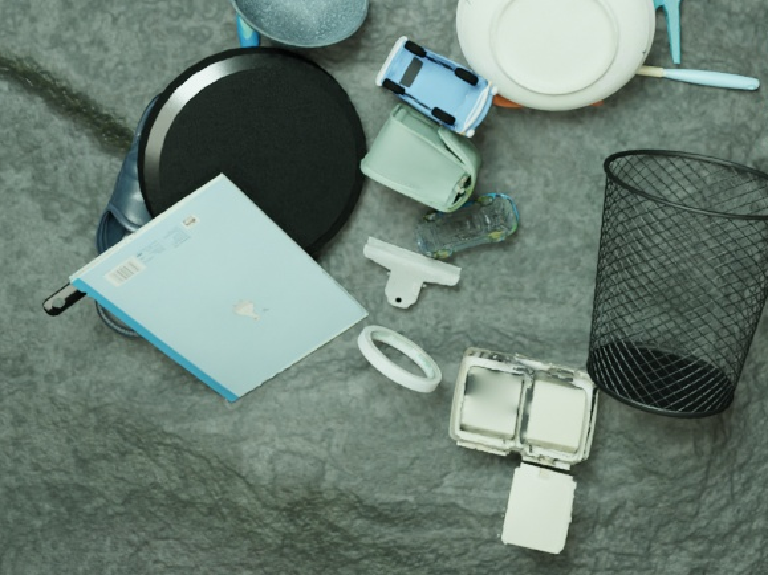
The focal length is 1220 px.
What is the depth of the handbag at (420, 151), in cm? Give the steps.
Edges: (373, 138), (474, 192)
Real span: about 11.0 cm
Span in the image = sqrt((474 - 373)^2 + (192 - 138)^2) = 115 px
Depth = focal length * real span / span in the image = 1220 * 11.0 / 115 = 116.7 cm
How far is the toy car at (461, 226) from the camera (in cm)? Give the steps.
Edges: (417, 242), (518, 209)
Real span: about 10.7 cm
Span in the image = sqrt((518 - 417)^2 + (242 - 209)^2) = 106 px
Depth = focal length * real span / span in the image = 1220 * 10.7 / 106 = 123.2 cm
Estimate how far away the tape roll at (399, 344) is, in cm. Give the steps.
Edges: (359, 332), (438, 384)
Real span: about 9.5 cm
Span in the image = sqrt((438 - 359)^2 + (384 - 332)^2) = 95 px
Depth = focal length * real span / span in the image = 1220 * 9.5 / 95 = 122.0 cm
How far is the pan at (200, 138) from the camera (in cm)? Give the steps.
Edges: (116, 180), (363, 178)
Real span: about 23.8 cm
Span in the image = sqrt((363 - 116)^2 + (180 - 178)^2) = 247 px
Depth = focal length * real span / span in the image = 1220 * 23.8 / 247 = 117.6 cm
